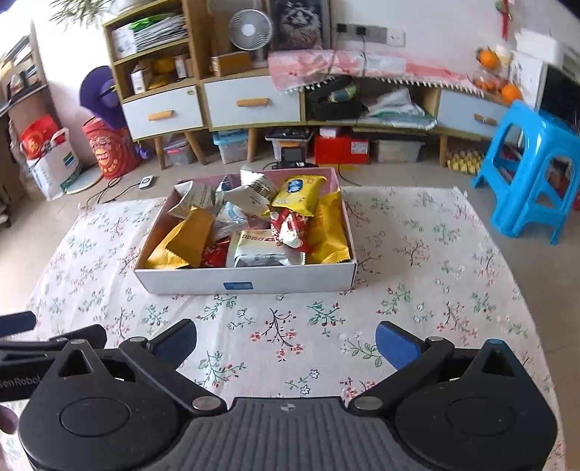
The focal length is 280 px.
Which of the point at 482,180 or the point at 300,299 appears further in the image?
the point at 482,180

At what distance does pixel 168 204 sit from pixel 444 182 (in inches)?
42.51

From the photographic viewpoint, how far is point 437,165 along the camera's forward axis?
44.28 inches

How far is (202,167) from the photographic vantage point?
1.199m

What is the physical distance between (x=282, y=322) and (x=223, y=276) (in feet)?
0.260

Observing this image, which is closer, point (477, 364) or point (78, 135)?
point (477, 364)

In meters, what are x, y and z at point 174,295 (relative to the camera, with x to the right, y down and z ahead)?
(-0.143, 0.071, 0.314)

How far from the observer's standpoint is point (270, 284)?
11.47 inches

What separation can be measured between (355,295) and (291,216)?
113 mm

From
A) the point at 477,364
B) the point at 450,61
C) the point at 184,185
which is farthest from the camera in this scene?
the point at 450,61

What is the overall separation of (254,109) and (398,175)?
63.6cm

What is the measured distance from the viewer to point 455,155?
1116mm

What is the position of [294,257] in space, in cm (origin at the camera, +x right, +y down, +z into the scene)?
(0.4, 2.3, 28.8)

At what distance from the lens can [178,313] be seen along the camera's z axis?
0.967ft

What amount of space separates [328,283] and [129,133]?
139.3 cm

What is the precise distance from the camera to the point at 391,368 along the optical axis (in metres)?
0.232

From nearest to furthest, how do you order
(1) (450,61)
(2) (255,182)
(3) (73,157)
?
(2) (255,182)
(1) (450,61)
(3) (73,157)

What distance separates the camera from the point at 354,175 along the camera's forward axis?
3.505 feet

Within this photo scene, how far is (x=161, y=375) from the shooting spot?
0.063 metres

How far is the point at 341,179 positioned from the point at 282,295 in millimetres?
829

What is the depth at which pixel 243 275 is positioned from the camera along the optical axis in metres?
0.281

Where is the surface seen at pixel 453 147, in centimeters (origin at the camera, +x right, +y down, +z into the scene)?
(78.2, -44.1, 111.7)
